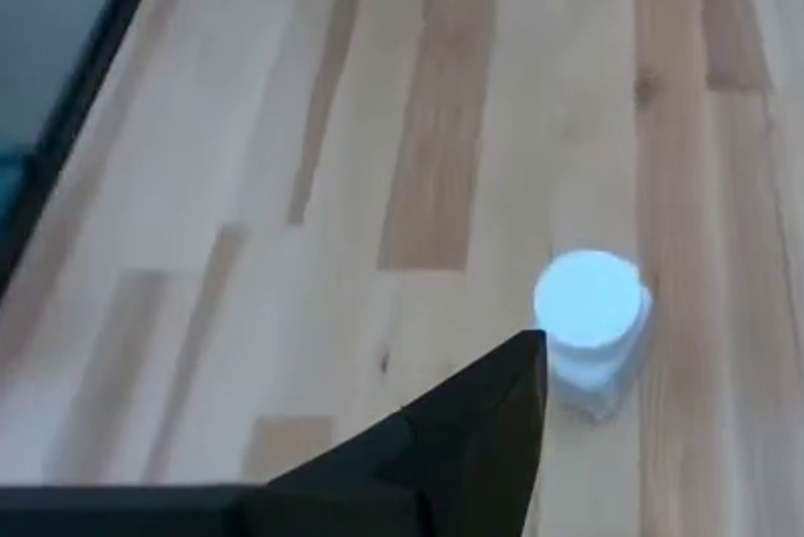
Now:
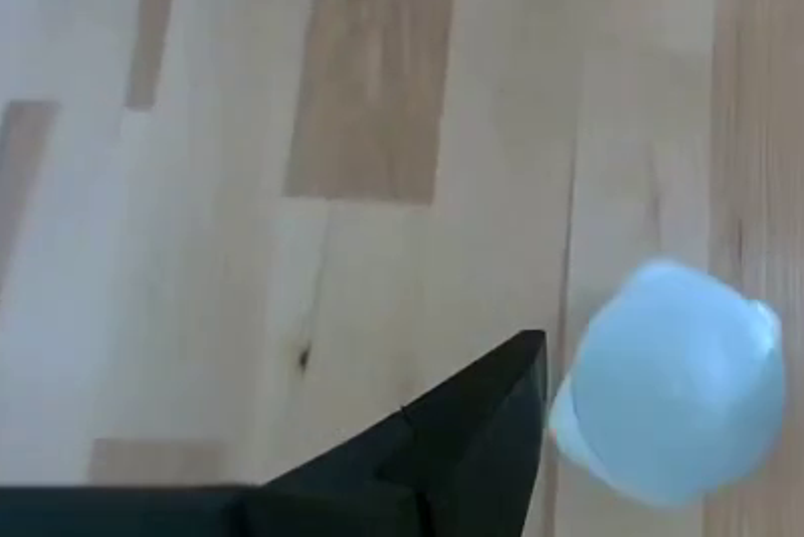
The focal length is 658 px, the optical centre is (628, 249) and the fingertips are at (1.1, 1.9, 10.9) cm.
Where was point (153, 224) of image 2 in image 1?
[298, 290]
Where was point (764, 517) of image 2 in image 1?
[680, 444]
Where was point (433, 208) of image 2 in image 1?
[466, 273]
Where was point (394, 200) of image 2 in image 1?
[442, 269]
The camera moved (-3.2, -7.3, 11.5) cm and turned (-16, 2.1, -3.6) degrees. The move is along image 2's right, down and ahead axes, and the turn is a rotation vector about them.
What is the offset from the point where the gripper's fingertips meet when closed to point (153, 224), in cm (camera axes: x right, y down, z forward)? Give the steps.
In image 1: (298, 290)
Lens distortion: small
Without the rotation = (298, 290) rotated by (16, -2.1, 3.6) degrees = (262, 80)
Disparity in y = 80 − 224 = -144 px
Pixels from centre = 80 − 249 = -169 px
Depth = (focal length × move down − pixels from centre × move ahead) / disparity = (658 × (-7.3) − (-169) × 11.5) / (-144) = (-4803.4 − (-1943.5)) / (-144) = -2859.9 / (-144) = 19.9 cm
Right of the camera ≈ -14.6 cm
Down from the camera ≈ -0.8 cm
Offset = (right, down, depth) − fingertips = (-14.6, -0.8, 19.9) − (1.1, 1.9, 10.9) = (-15.7, -2.7, 9.0) cm
Between the fingers? no
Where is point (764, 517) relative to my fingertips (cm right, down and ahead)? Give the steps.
In image 1: (680, 444)
Lens distortion: small
Without the rotation = (680, 444) rotated by (16, -2.1, 3.6) degrees = (648, 257)
Disparity in y = 257 − 517 = -260 px
Pixels from centre = 257 − 249 = 8 px
Depth = (focal length × move down − pixels from centre × move ahead) / disparity = (658 × (-7.3) − 8 × 11.5) / (-260) = (-4803.4 − 92) / (-260) = -4895.4 / (-260) = 18.8 cm
Right of the camera = (x − centre x) × depth / focal length = (764 − 628) × 18.8 / 658 = 3.9 cm
Down from the camera = (y − centre y) × depth / focal length = (517 − 249) × 18.8 / 658 = 7.7 cm
Offset = (right, down, depth) − fingertips = (3.9, 7.7, 18.8) − (1.1, 1.9, 10.9) = (2.8, 5.8, 7.9) cm
Between the fingers? no
